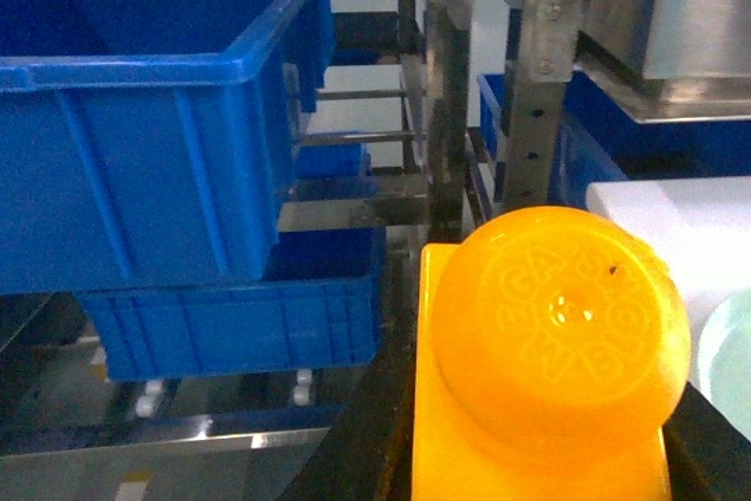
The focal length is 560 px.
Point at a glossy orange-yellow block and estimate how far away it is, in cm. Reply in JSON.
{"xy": [554, 339], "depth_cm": 6.3}
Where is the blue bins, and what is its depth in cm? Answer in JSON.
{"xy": [139, 125], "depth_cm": 33.1}
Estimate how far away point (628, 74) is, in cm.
44.2
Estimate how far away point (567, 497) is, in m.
0.07
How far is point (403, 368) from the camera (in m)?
0.07
